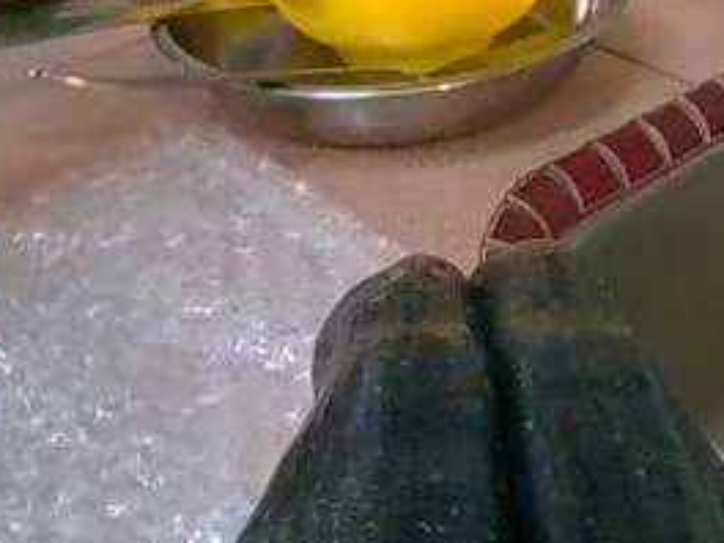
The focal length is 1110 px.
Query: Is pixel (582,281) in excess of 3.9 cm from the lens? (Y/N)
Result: Y
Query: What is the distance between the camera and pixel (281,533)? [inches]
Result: 2.5
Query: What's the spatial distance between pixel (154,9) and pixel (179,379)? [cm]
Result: 16.5
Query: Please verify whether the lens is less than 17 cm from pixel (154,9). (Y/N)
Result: N
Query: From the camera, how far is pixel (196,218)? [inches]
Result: 11.7
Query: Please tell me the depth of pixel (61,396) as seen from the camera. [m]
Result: 0.241
